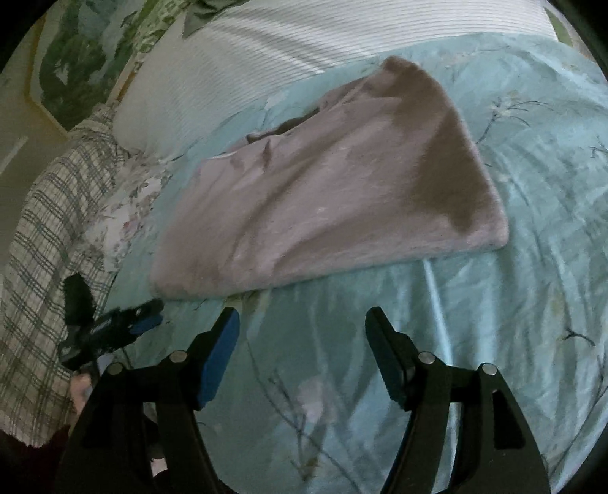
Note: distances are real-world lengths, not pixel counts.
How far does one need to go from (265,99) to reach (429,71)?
0.400 m

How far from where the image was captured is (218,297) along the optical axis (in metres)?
0.234

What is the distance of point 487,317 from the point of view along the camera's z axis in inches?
3.59

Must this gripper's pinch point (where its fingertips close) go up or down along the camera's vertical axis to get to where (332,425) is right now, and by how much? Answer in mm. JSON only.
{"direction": "down", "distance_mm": 72}

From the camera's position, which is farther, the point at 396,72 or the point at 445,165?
the point at 396,72

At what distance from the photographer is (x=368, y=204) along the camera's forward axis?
0.562ft

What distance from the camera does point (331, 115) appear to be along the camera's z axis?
28.2 centimetres

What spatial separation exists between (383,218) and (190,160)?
0.643 metres

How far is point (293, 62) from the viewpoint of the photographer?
1.353ft

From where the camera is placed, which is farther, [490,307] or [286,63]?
[286,63]

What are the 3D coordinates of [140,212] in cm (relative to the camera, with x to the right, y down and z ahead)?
(-53.9, -12.7, 65.2)

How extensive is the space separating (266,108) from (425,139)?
0.434 metres

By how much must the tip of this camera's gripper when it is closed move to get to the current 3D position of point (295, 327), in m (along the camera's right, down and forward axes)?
(-0.005, 0.021, 0.040)

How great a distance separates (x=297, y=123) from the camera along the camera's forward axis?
352 millimetres

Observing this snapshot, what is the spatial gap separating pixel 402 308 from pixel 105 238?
85.0 cm

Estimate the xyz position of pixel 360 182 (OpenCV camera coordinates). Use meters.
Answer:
(0.049, -0.056, 0.185)

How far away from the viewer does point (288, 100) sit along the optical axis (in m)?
0.441

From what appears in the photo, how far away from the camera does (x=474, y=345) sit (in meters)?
0.089

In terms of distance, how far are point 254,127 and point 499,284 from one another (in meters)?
0.518

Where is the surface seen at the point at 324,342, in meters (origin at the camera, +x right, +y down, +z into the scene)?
(0.016, 0.061, 0.146)

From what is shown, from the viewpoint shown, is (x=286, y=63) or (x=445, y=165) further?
(x=286, y=63)

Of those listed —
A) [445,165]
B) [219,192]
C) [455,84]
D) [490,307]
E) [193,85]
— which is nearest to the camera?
[490,307]

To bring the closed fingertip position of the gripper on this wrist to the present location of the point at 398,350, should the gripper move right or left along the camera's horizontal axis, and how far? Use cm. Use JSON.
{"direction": "right", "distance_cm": 3.6}

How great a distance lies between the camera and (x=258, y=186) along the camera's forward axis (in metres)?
0.309

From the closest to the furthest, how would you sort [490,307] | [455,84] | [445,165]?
[490,307] → [445,165] → [455,84]

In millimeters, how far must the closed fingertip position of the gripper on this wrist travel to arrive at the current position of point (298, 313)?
47

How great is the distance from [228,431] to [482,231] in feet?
0.811
